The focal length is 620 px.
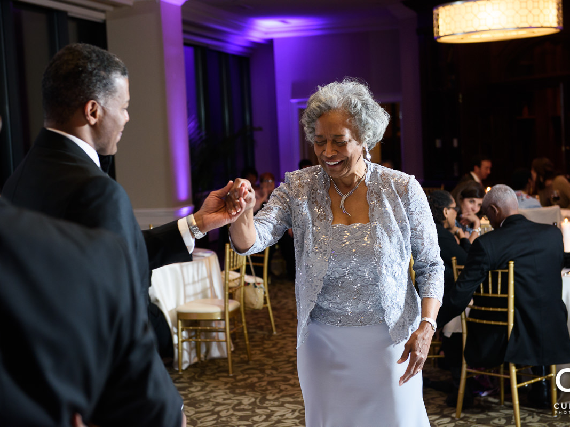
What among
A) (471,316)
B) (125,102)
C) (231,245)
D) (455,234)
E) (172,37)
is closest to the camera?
(125,102)

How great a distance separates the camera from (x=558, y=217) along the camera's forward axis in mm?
6318

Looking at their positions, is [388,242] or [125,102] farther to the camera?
[388,242]

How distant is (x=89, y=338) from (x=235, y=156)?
11334mm

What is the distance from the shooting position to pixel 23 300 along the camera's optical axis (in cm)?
74

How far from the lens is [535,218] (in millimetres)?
6225

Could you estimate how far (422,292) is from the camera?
226 centimetres

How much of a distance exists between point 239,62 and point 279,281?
5.71m

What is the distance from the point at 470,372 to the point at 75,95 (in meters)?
3.18

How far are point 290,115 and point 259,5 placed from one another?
9.38 feet

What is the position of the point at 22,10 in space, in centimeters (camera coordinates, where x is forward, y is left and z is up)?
(664, 279, 216)

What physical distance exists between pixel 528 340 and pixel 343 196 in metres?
1.90

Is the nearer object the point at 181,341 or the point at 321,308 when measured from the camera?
the point at 321,308

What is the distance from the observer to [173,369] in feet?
16.8

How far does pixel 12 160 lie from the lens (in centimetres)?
652

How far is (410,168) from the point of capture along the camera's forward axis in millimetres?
11113

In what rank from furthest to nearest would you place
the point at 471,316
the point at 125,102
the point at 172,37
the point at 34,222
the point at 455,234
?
the point at 172,37
the point at 455,234
the point at 471,316
the point at 125,102
the point at 34,222

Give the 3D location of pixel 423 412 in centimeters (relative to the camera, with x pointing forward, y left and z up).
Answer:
(232, -52, -75)

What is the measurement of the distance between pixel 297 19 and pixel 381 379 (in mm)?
9855

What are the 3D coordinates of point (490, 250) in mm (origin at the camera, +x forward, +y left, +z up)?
(3615, -1204, -219)

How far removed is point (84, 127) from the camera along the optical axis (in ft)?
4.94

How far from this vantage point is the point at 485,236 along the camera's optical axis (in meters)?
3.64

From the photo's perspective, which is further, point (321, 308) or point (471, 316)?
point (471, 316)
